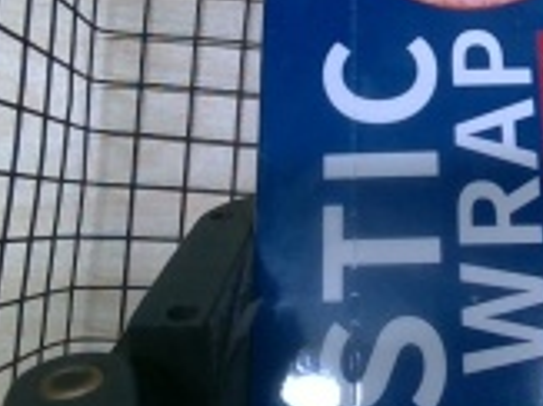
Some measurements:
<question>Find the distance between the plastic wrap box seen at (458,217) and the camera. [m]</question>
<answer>0.073 meters</answer>
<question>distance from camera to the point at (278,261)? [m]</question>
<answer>0.076 meters</answer>
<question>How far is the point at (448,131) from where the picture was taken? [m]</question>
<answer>0.075 meters</answer>
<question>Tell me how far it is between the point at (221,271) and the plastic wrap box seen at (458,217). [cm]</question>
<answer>2.6 centimeters</answer>
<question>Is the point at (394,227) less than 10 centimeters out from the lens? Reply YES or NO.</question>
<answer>YES</answer>
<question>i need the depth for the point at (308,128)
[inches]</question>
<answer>3.1 inches</answer>
